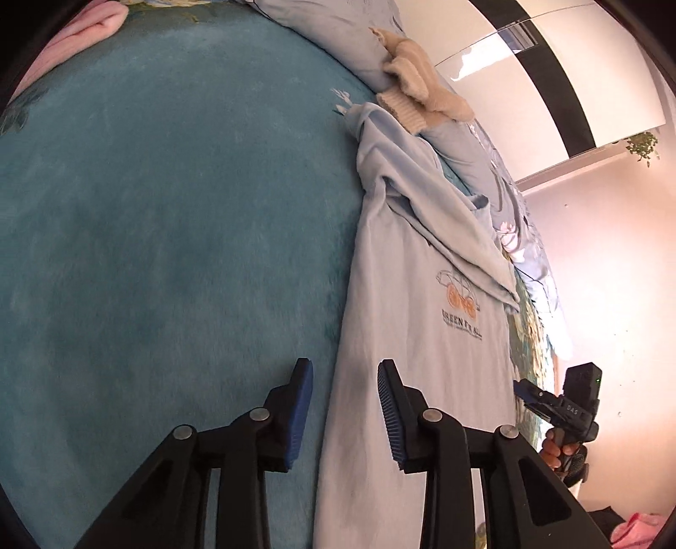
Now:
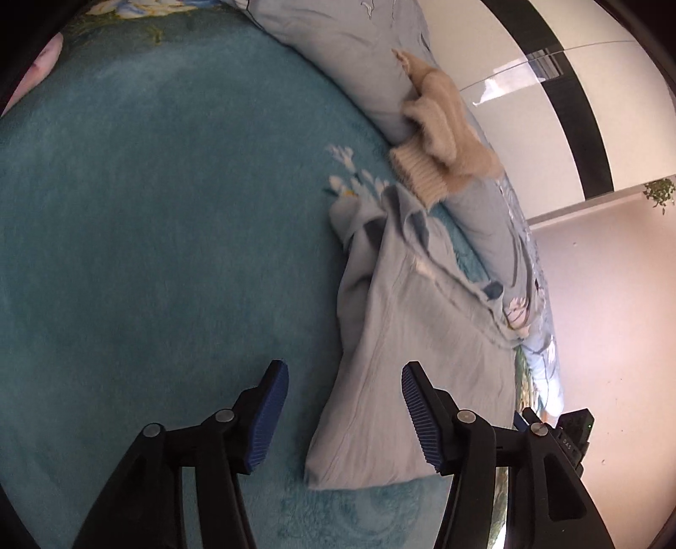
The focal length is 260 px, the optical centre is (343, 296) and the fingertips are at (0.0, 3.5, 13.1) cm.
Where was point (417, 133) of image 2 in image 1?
[396, 83]
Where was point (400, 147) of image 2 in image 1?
[384, 92]
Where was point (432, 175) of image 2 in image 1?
[412, 112]
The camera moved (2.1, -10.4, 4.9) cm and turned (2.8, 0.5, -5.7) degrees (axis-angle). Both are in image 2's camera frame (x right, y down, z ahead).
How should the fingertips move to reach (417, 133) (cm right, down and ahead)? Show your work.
Match in image 1: (396, 83)
Lens distortion: too large to triangulate
Estimated depth ≈ 24.4 cm
Right of the camera ≈ 8.4 cm
Down from the camera ≈ -18.5 cm
From the fingertips = (right, down, depth) - fingertips = (8.4, -18.5, 24.4) - (0.0, 3.5, 13.1) = (8.4, -22.0, 11.3) cm
Is that point where the fingertips would close? no
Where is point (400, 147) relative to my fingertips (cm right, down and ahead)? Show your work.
Match in image 1: (384, 92)
Lens distortion: too large to triangulate
Estimated depth ≈ 24.3 cm
Right of the camera ≈ 6.2 cm
Down from the camera ≈ -16.2 cm
From the fingertips = (right, down, depth) - fingertips = (6.2, -16.2, 24.3) - (0.0, 3.5, 13.1) = (6.2, -19.7, 11.2) cm
Is that point where the fingertips would close? no
